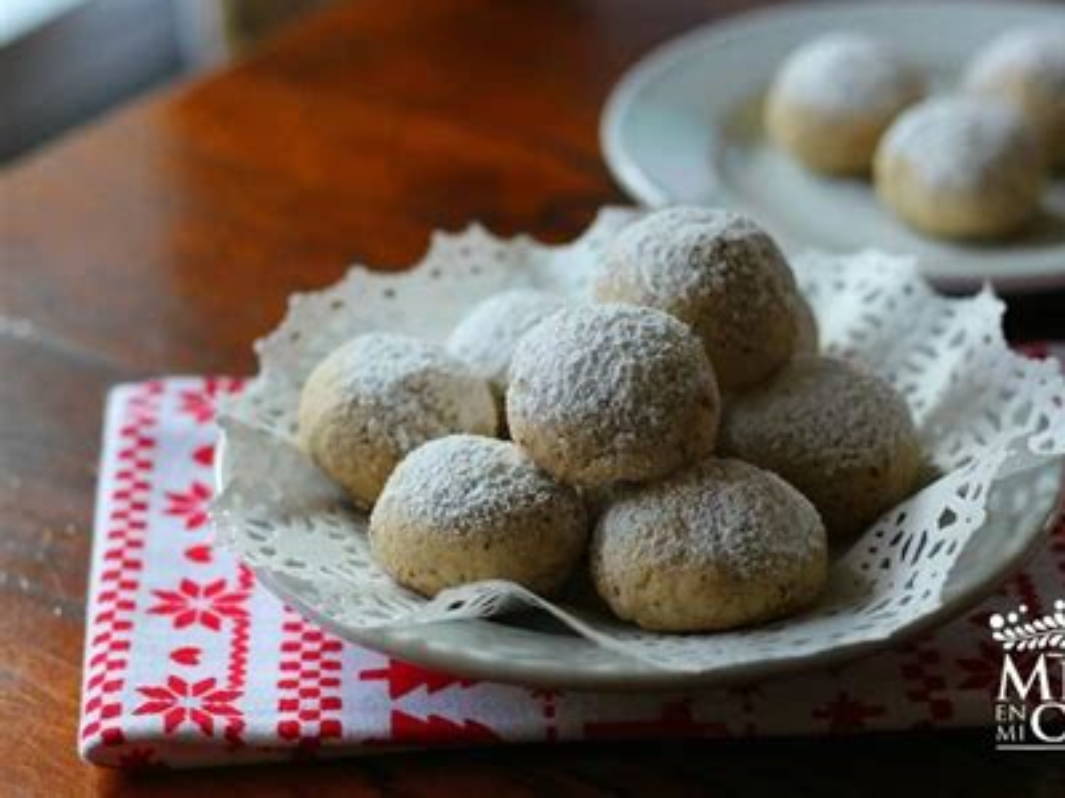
Compute the depth of the white ceramic plate at (617, 671) in camera coordinates. Use a full sentence. Seen from the camera, the white ceramic plate at (617, 671) lies at a depth of 49.5 cm.
Out of the round cookie ball at (708, 551) and point (46, 364), which is closer in? Use a full sentence. Of the round cookie ball at (708, 551) and point (46, 364), the one in front from the camera's view is the round cookie ball at (708, 551).
For the log: distance between the white ceramic plate at (617, 671) and the pile of cookies at (620, 433)? Use a full sentence. The real-world distance between the white ceramic plate at (617, 671) and the pile of cookies at (620, 433) is approximately 4.6 cm.
How far does the camera sit from the pile of cookies at (620, 433)? Use a full sentence. In camera coordinates, the pile of cookies at (620, 433) has a depth of 51.8 cm.
What distance separates point (188, 631) from the camera? Use a full sentence. The distance between the camera and point (188, 631) comes out to 55.5 cm.
Now find how far point (46, 364) is from the round cookie ball at (708, 551). Use a full sentence. Point (46, 364) lies at a distance from the round cookie ball at (708, 551) of about 21.6 cm.
Work out how far point (892, 476) is from the camera's viewpoint. Use a full sentence. The depth at point (892, 476) is 54.9 cm.
What is the depth value of point (124, 553)? Use a full sentence. From where the picture was taken, point (124, 553) is about 58.1 cm away.
